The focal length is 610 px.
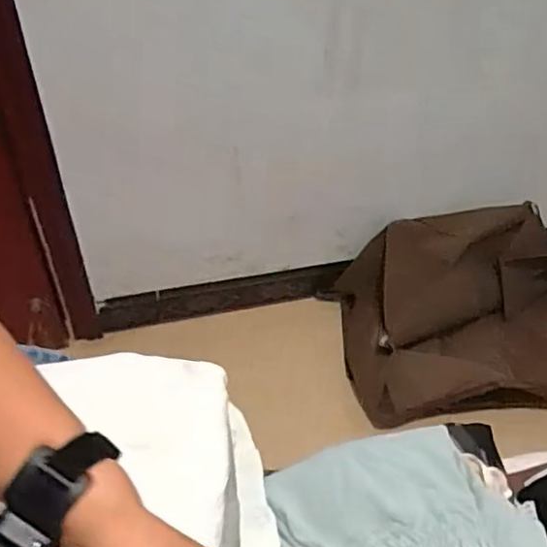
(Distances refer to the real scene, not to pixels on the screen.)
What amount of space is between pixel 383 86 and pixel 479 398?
73.2cm

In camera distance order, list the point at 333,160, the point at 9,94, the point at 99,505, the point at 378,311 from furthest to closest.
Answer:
the point at 378,311 → the point at 333,160 → the point at 9,94 → the point at 99,505

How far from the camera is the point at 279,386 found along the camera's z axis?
4.952ft

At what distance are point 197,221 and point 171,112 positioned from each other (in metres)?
0.28

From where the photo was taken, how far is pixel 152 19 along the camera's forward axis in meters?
1.17

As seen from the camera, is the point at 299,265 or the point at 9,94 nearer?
the point at 9,94

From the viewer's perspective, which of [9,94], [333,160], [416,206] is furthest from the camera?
[416,206]

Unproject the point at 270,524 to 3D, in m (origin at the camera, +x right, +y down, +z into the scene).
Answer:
(-0.001, 0.237, 0.591)

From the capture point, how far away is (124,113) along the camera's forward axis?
4.415ft

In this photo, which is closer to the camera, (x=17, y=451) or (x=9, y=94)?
(x=17, y=451)

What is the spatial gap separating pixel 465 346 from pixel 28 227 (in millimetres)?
1045

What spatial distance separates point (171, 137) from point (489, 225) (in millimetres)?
807

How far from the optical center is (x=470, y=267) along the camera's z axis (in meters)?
1.52

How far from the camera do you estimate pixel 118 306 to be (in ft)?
5.31

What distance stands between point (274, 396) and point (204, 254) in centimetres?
39.3

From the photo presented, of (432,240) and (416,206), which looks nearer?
(432,240)

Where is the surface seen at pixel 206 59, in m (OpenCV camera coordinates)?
(-0.127, -0.419, 1.227)

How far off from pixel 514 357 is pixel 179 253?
865mm

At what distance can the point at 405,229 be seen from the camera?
1.57 meters

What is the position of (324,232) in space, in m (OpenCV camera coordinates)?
(0.134, -0.107, 1.573)

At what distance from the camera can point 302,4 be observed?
105.6 centimetres

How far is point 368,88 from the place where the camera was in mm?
1240

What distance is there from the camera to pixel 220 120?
1344 millimetres
